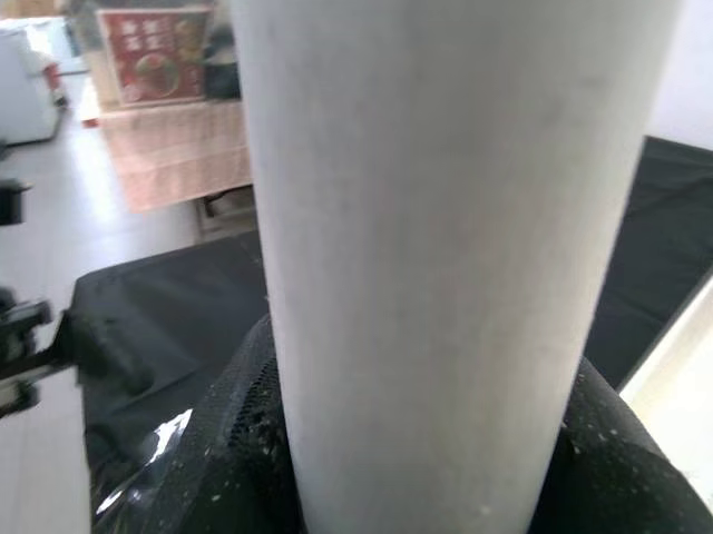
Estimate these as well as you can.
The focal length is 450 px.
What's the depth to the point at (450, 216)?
4.6 centimetres.
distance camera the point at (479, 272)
4.9 centimetres.
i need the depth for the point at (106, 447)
28.9 centimetres.
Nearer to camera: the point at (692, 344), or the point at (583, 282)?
The point at (583, 282).
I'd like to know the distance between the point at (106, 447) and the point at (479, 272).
32.0 centimetres.
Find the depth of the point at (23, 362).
22.9 centimetres.
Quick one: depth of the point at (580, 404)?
6.4 centimetres.
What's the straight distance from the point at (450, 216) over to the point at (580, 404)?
3.8 centimetres.
